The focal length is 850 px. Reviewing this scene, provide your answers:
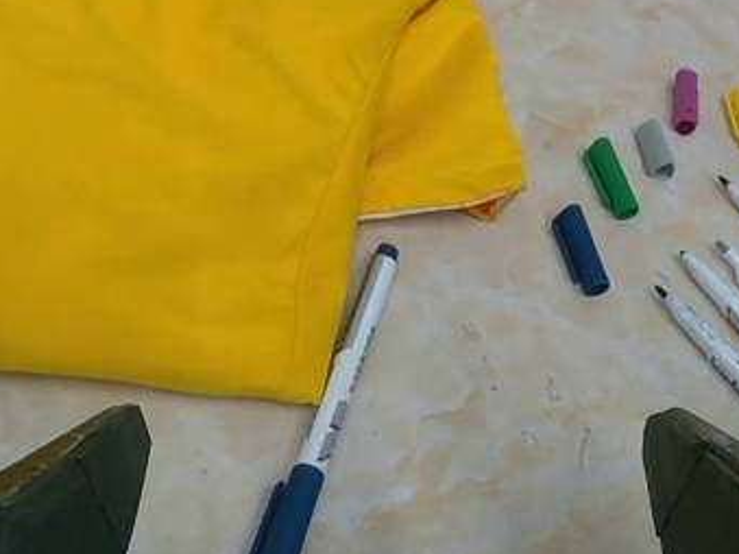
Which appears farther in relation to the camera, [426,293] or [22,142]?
[426,293]

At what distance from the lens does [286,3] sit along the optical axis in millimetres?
338

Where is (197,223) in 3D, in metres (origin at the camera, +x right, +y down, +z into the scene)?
(-0.056, -0.017, 0.283)

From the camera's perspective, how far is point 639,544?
29.6 centimetres

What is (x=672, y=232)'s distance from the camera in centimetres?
39.7

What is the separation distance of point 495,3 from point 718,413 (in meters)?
0.247

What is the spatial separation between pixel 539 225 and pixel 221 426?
6.75 inches

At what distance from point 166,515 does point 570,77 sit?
0.305 m

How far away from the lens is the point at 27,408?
10.42 inches

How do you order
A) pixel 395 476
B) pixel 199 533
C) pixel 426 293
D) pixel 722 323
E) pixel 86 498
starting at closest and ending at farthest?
1. pixel 86 498
2. pixel 199 533
3. pixel 395 476
4. pixel 426 293
5. pixel 722 323

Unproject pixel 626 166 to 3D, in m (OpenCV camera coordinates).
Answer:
(0.126, -0.053, 0.415)

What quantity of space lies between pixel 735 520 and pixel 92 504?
8.9 cm

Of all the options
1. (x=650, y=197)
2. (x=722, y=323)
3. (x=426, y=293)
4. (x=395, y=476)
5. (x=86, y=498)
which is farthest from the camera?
(x=650, y=197)

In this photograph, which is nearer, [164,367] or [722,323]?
[164,367]

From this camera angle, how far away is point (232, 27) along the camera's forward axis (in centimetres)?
32.0

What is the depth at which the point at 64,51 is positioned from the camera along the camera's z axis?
278 mm

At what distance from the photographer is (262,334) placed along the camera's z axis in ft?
0.927

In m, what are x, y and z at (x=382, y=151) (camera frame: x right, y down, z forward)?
(0.006, -0.051, 0.354)

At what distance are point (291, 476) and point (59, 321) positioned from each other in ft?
0.278

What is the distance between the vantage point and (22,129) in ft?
0.857

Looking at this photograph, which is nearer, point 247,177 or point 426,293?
point 247,177

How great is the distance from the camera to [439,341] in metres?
0.324

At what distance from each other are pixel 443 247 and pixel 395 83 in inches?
3.12
